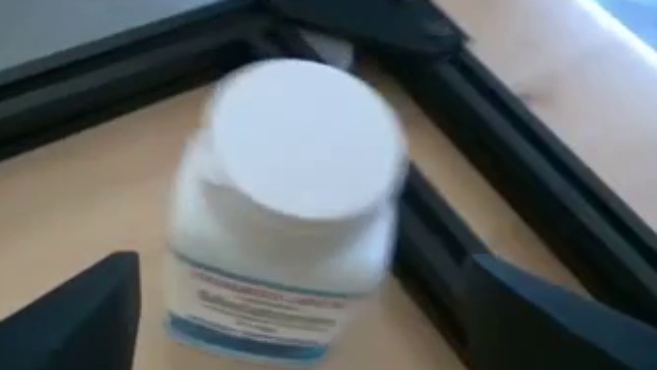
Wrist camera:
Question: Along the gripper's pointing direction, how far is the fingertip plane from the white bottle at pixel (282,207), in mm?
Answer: Something like 10 mm.

